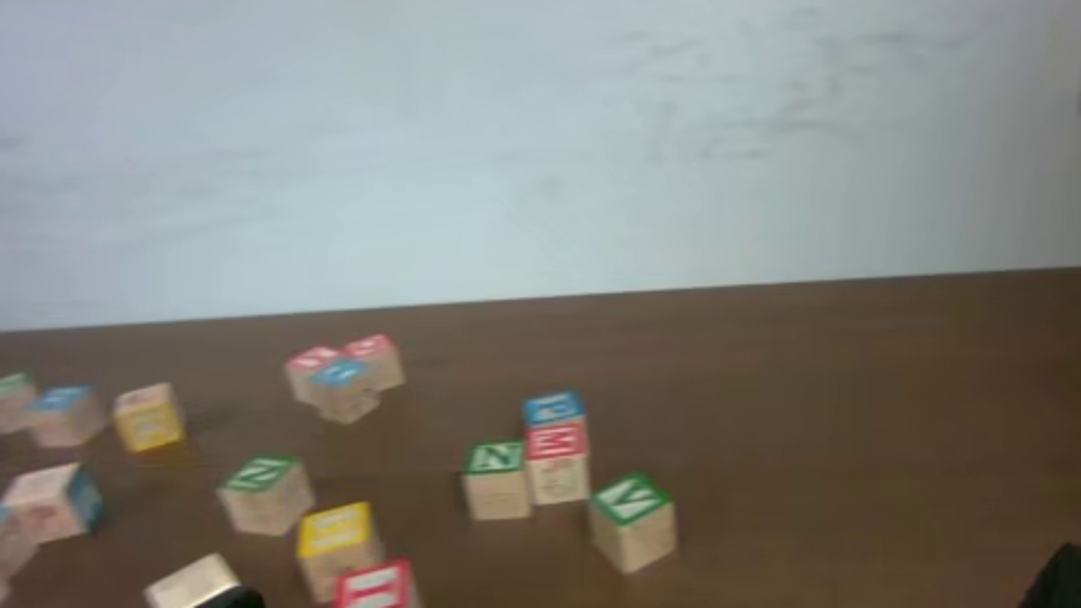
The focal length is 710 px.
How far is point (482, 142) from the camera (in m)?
0.569
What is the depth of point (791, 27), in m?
0.516
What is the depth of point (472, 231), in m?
0.607
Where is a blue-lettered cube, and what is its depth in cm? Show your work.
Location: (51, 496)
Endpoints: (43, 469), (60, 537)
Apparent size = sqrt((60 - 43)^2 + (537 - 469)^2) = 70 px
Real size ≈ 3.9 cm
Depth = focal length * real size / apparent size = 710 * 3.9 / 70 = 39.6 cm
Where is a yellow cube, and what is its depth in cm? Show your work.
Location: (148, 415)
Endpoints: (140, 389), (155, 445)
Apparent size = sqrt((155 - 140)^2 + (445 - 389)^2) = 58 px
Real size ≈ 3.9 cm
Depth = focal length * real size / apparent size = 710 * 3.9 / 58 = 47.7 cm
